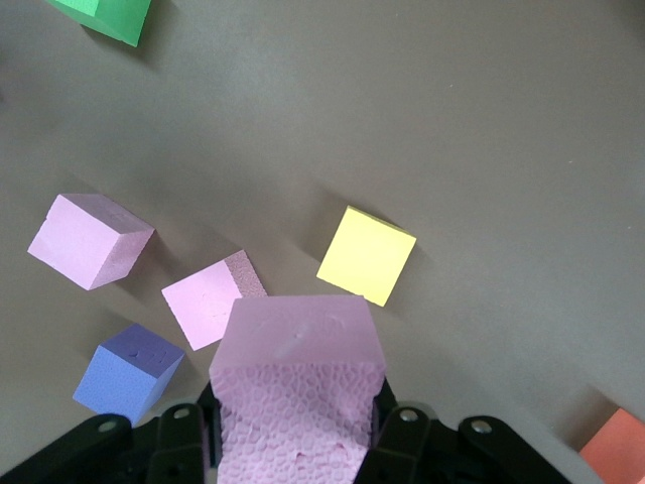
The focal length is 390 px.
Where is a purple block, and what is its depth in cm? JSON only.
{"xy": [298, 365], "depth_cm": 12.4}
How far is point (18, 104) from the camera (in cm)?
37.9
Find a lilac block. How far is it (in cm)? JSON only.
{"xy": [200, 299], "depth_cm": 32.9}
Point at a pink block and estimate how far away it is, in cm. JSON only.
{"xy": [91, 239], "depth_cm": 32.8}
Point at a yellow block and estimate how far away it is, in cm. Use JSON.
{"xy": [368, 252], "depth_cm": 31.3}
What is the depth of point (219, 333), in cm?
33.2
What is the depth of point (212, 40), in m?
0.360
